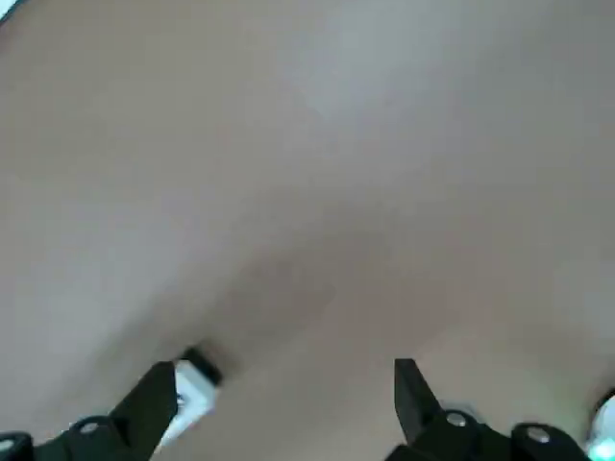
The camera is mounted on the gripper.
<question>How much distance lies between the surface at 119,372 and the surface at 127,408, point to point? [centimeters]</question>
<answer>roughly 54.8 centimeters</answer>
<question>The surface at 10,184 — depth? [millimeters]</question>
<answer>roughly 502 millimeters</answer>
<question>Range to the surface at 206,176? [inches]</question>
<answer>roughly 19.5 inches</answer>
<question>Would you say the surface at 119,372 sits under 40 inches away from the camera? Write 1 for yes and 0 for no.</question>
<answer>1</answer>
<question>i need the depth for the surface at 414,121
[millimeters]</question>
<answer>roughly 473 millimeters</answer>
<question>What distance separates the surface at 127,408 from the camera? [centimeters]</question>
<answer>roughly 10.7 centimeters</answer>
